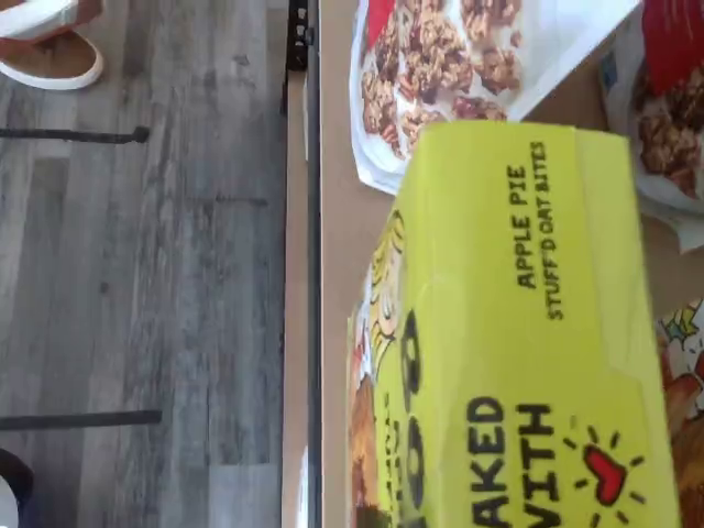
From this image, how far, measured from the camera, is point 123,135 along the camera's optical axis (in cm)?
112.6

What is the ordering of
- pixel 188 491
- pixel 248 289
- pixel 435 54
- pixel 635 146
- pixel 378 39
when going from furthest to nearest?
pixel 248 289 > pixel 188 491 > pixel 635 146 > pixel 378 39 > pixel 435 54

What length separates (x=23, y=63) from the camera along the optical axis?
1104 mm

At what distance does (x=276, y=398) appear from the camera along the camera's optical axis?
0.999 meters

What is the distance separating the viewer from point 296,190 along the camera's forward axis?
3.439 feet

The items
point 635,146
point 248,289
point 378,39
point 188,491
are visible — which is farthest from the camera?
point 248,289

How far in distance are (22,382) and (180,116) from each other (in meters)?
0.504

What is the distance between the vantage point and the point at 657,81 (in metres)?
0.298

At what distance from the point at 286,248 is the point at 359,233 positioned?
0.716 m

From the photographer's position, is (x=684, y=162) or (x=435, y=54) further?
(x=684, y=162)

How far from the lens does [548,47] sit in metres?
0.194

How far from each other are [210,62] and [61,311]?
517 mm

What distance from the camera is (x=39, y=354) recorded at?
97.6 cm

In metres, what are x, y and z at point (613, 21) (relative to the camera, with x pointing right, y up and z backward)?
(0.064, 0.065, -0.171)

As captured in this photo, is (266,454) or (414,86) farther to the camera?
(266,454)

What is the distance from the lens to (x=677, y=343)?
9.93 inches

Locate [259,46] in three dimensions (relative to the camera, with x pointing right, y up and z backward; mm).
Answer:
(-190, 425, -1236)

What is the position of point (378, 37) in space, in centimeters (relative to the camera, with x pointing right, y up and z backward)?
(0.7, 9.8, -27.3)

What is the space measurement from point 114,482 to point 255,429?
0.202m

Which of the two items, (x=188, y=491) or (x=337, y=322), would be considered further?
(x=188, y=491)

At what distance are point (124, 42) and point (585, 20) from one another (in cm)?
118.2

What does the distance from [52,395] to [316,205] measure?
788mm

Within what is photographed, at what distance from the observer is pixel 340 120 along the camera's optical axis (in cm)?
32.3
